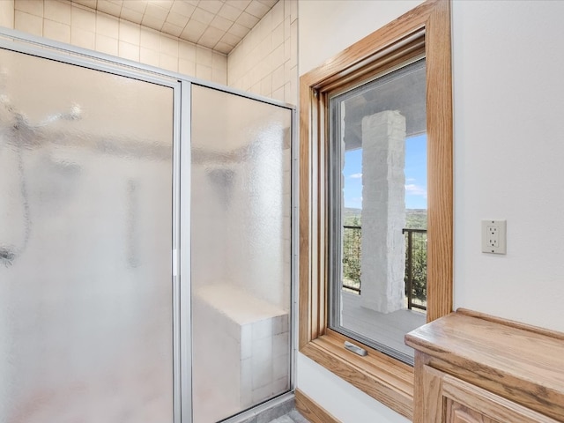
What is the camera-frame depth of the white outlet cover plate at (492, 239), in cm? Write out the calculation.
Opposite edges: (494, 220), (494, 254)
Physical size across the view ≈ 11.2 cm
Size in the image = 254 − 220 = 34 px
Focal length ≈ 290 px
Depth = focal length × physical size / size in the image = 290 × 11.2 / 34 = 95.5 cm
